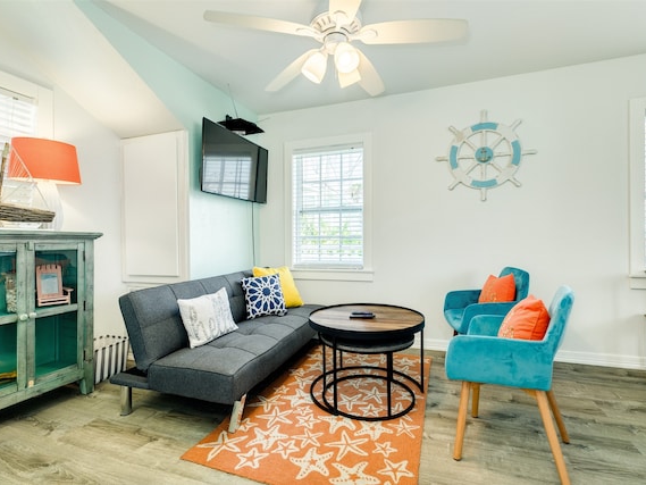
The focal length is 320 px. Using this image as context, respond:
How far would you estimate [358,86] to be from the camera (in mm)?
3163

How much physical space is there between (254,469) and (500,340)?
4.42 feet

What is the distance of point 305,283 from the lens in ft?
12.2

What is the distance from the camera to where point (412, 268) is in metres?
3.29

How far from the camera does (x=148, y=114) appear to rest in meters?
2.74

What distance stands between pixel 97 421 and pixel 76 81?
2.46 meters

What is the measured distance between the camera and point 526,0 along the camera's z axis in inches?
79.7

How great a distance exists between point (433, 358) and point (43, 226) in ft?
11.0

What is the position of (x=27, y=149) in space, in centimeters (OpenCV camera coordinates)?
(-192, -61, 211)

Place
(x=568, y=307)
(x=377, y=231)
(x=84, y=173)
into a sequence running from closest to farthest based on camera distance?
1. (x=568, y=307)
2. (x=84, y=173)
3. (x=377, y=231)

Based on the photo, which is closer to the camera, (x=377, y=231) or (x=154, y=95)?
(x=154, y=95)

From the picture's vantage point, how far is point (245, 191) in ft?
11.2

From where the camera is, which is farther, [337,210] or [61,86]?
[337,210]

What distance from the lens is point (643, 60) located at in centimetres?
263

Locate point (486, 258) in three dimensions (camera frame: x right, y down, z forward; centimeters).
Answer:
(160, 15, 305)

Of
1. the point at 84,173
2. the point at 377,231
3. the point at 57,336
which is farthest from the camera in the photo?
the point at 377,231

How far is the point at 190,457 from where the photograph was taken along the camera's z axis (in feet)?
5.35

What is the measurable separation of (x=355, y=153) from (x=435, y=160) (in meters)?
0.86

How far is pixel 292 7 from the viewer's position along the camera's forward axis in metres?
2.08

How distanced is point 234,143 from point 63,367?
7.45 feet

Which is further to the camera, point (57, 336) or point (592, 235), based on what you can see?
point (592, 235)

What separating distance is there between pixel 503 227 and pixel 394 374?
68.1 inches

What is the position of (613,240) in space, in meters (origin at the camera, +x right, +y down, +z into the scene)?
(2.53, -0.02, 2.71)
